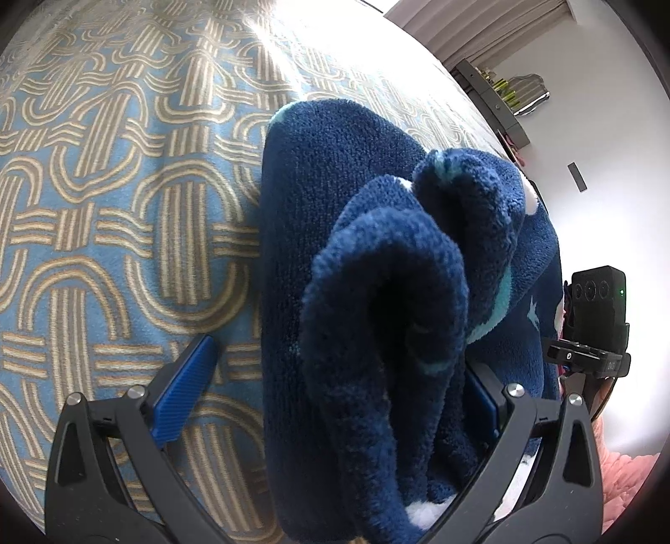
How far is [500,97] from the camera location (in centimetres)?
153.3

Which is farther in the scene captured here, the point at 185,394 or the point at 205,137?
the point at 205,137

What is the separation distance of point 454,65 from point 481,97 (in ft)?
2.03

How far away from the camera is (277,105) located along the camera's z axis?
0.14m

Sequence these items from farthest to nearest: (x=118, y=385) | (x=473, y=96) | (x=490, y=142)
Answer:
(x=473, y=96) > (x=490, y=142) > (x=118, y=385)

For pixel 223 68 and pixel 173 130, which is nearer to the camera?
pixel 173 130

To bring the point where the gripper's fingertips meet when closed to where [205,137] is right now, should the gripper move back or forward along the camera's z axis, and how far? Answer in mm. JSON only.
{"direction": "back", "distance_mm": 25}

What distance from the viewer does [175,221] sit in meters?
0.09

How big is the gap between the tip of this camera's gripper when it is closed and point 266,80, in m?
0.17

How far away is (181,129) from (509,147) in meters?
2.31

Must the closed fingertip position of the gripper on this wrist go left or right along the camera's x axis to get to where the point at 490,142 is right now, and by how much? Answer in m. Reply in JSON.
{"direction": "right", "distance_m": 0.475}

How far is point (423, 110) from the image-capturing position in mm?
289

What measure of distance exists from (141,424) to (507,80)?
2.92m

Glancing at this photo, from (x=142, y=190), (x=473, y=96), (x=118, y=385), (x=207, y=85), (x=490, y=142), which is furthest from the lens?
(x=473, y=96)

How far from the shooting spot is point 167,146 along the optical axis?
9.6 centimetres

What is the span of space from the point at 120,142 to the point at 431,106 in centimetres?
40.4

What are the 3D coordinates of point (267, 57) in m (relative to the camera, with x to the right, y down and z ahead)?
(-0.047, -0.166, 0.150)

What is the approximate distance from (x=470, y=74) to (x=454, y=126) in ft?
8.32

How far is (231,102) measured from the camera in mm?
117

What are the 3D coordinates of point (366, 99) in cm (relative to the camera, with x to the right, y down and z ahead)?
(3.7, -15.7, 20.2)

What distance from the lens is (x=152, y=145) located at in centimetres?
9.2

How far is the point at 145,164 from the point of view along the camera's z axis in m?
0.09

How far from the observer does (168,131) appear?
9.6 centimetres

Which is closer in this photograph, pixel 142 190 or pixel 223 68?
pixel 142 190

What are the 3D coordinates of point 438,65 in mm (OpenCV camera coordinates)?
(497, -897, 803)

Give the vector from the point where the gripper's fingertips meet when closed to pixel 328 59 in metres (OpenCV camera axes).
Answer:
(0.002, -0.250, 0.071)

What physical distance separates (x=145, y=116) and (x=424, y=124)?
0.29m
